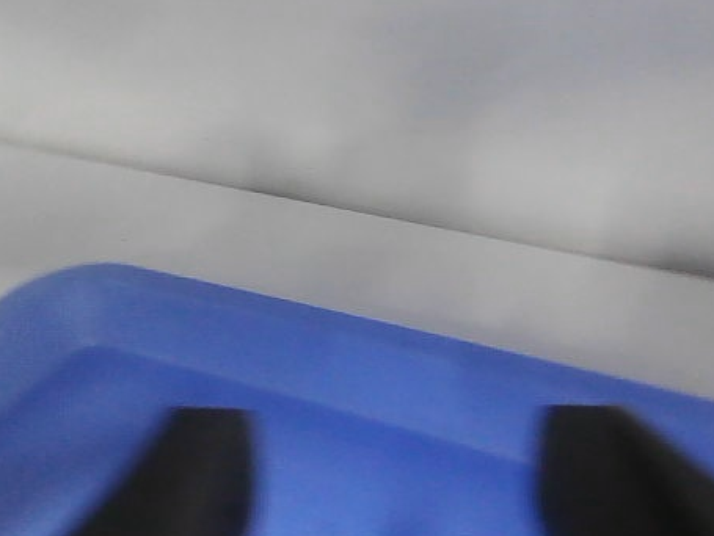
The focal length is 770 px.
Q: Determine whether the surface at (258, 24) is positioned farther from the camera than the surface at (663, 65). Answer yes or no.
A: Yes
Q: Determine whether the surface at (542, 472) is positioned farther from the camera than the surface at (606, 201). Answer yes or no.
A: No
Q: Determine whether the surface at (135, 257) is positioned farther from the camera than the surface at (149, 356). Answer yes or no.
A: Yes
Q: Can you measure the surface at (149, 356) to the surface at (80, 322)? Measure in cm.
A: 3.4 cm
Q: Would you say the surface at (80, 322) sits under 20 cm away from the camera? Answer yes or no.
A: No
